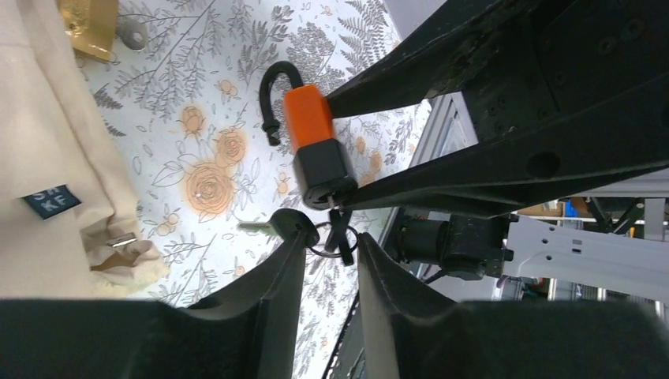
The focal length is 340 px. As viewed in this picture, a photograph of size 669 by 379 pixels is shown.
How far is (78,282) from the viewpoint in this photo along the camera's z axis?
6.94 inches

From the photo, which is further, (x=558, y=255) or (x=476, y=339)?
(x=558, y=255)

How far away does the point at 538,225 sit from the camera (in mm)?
386

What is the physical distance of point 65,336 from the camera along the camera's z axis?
0.03 metres

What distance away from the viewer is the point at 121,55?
22.8 cm

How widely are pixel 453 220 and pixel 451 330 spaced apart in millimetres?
420

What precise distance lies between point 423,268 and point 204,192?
378 millimetres

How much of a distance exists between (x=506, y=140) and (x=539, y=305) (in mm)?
91

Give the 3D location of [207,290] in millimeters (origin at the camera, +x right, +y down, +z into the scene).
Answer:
(-105, 79, 275)

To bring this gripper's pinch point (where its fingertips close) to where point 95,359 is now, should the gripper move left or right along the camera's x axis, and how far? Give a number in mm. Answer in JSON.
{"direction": "left", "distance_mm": 20}

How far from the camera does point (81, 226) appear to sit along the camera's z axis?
0.623 ft

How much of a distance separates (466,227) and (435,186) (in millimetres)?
315

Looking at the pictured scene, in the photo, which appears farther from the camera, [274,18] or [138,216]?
[274,18]

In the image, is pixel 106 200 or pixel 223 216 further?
pixel 223 216

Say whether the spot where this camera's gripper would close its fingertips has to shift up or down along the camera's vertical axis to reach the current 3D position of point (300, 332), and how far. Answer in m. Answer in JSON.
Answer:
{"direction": "down", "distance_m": 0.127}

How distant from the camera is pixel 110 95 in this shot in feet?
0.73

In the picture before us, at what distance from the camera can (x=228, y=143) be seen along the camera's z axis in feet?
0.95

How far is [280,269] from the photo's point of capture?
0.316ft

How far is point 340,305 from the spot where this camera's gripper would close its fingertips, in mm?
278

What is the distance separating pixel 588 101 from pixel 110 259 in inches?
9.78

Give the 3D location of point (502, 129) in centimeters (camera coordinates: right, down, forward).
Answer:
(7.7, -2.9, 15.5)

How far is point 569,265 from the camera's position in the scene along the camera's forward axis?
355mm

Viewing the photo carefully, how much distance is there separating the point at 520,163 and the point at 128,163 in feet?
0.78

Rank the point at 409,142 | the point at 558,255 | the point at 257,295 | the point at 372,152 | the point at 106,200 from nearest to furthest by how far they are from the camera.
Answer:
the point at 257,295 < the point at 106,200 < the point at 558,255 < the point at 372,152 < the point at 409,142

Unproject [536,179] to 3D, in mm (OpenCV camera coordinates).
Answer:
(64, -4, 108)

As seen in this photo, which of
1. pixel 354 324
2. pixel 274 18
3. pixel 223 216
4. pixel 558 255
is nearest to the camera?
pixel 223 216

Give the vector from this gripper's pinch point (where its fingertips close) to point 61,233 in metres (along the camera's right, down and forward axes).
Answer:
(-0.138, 0.002, 0.022)
